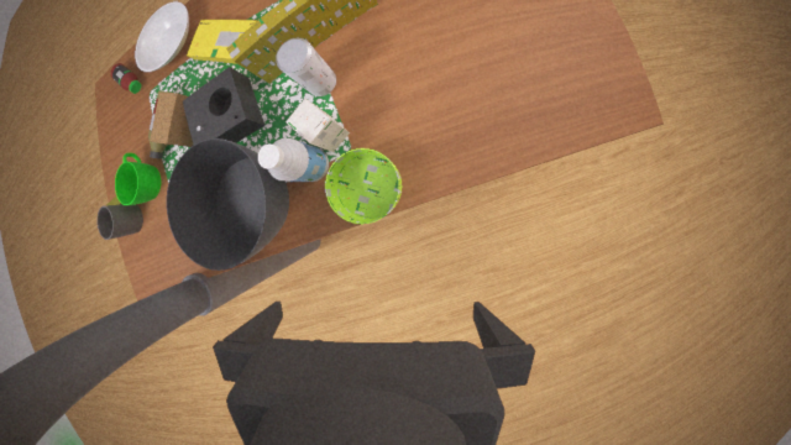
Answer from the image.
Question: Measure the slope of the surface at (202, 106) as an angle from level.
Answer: 1°.

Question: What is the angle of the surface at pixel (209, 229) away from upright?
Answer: 12°.

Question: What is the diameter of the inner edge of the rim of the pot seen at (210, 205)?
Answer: 19.3 cm.

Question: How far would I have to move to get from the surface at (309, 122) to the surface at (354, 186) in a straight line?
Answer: 14.3 cm.

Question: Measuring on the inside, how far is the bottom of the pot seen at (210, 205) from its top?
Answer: 11.9 cm.

